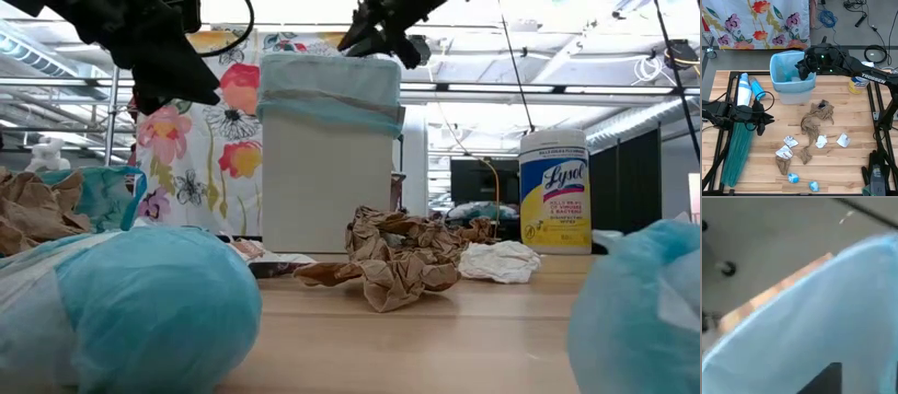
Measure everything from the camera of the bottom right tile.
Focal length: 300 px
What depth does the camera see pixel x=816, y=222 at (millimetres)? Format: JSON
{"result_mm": 2710}

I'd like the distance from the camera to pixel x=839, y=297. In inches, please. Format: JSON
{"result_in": 9.5}

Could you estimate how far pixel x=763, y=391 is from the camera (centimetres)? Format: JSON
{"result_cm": 23.2}

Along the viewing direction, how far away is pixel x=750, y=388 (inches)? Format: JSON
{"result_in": 8.8}

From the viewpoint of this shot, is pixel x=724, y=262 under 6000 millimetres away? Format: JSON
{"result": true}

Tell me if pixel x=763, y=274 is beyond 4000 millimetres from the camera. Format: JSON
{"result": false}

